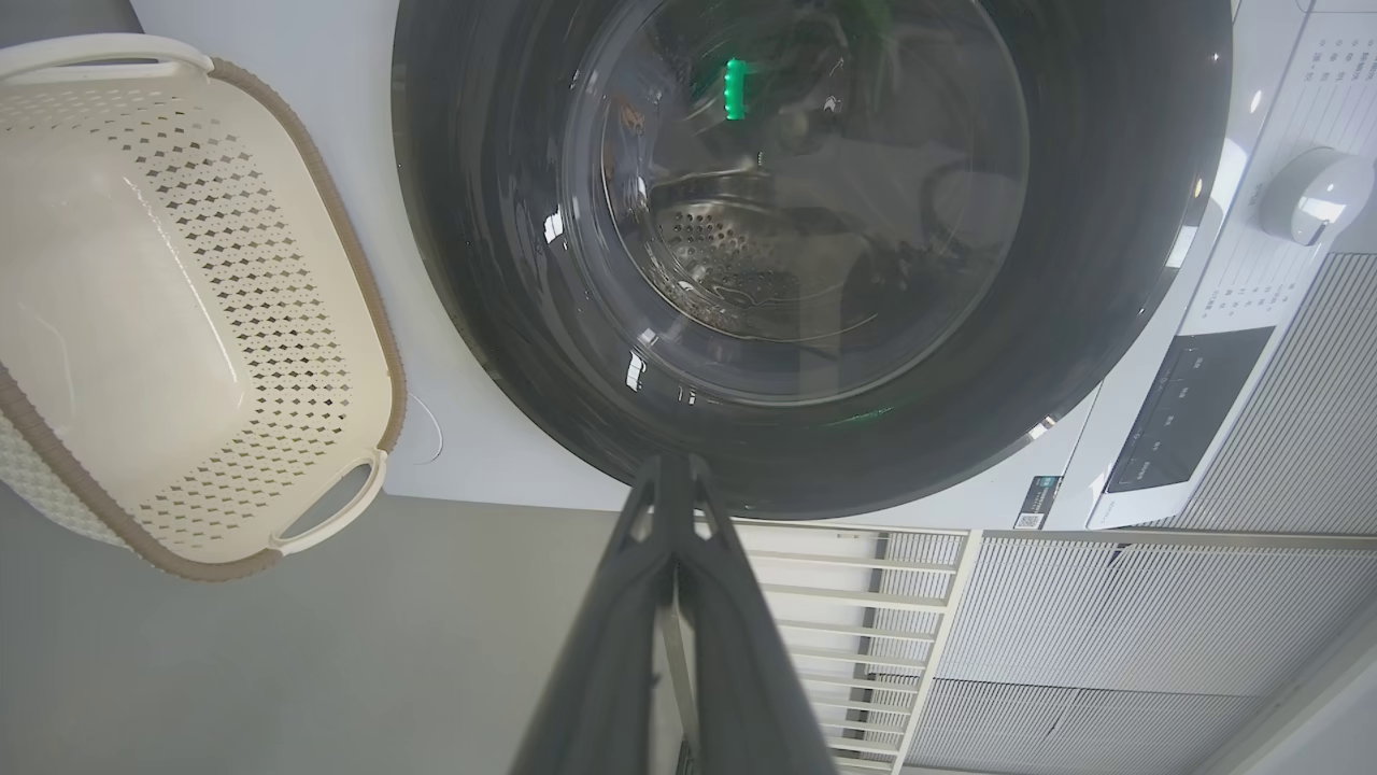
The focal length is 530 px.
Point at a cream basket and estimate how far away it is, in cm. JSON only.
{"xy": [202, 391], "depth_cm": 41.6}
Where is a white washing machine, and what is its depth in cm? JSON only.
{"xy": [987, 375], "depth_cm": 34.6}
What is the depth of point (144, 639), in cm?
35.3
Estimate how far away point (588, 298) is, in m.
0.400
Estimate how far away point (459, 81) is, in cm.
30.0
